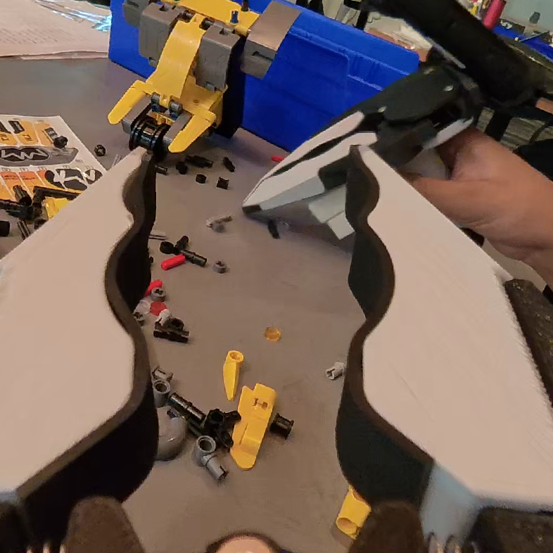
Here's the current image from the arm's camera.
Comparing how far the spot at <119, 316> and the blue bin at <316, 77> are from the camera, the nearer is the spot at <119, 316>.
distance from the blue bin at <316, 77> to the spot at <77, 76> is roughly 23.0 centimetres
By my estimate, the spot at <535, 521> is 6.5 centimetres from the camera.
The range from the camera to the spot at <528, 361> is 8.2 centimetres.
In the real scene, the spot at <528, 361> and the spot at <535, 521> are separated by 2.3 centimetres, point to point.
The image puts the spot at <77, 76> at a depth of 51.3 centimetres.
The camera is separated from the spot at <324, 54> by 45.8 centimetres.
From the lens, the spot at <244, 8> is about 39.0 centimetres away.
